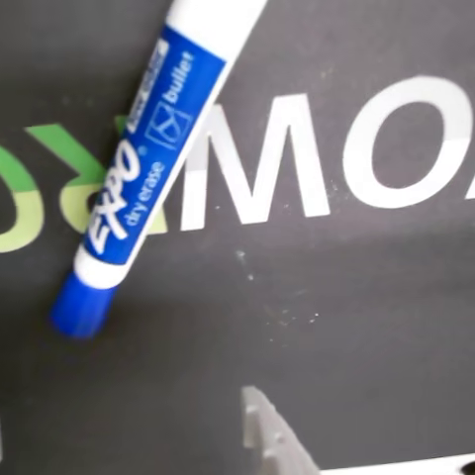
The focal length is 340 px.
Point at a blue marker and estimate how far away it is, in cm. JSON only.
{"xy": [203, 39], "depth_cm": 7.3}
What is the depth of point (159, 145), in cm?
8.4
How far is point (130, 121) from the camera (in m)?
0.09
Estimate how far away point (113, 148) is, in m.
0.10
